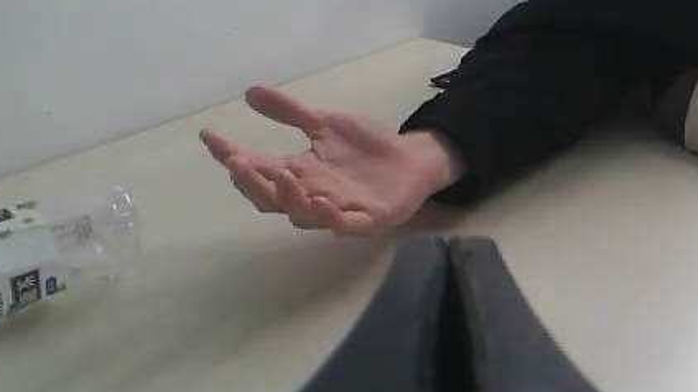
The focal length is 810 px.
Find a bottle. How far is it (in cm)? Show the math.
Position in the image: (0, 261)
Opposite edges: (2, 208), (37, 300)
Size in the image = sqrt((37 - 2)^2 + (300 - 208)^2) = 98 px
Real size ≈ 6.0 cm
Distance = focal length * real size / size in the image = 810 * 6.0 / 98 = 49.6 cm
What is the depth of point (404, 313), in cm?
9.2
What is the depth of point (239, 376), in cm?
46.3
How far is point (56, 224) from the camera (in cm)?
50.7
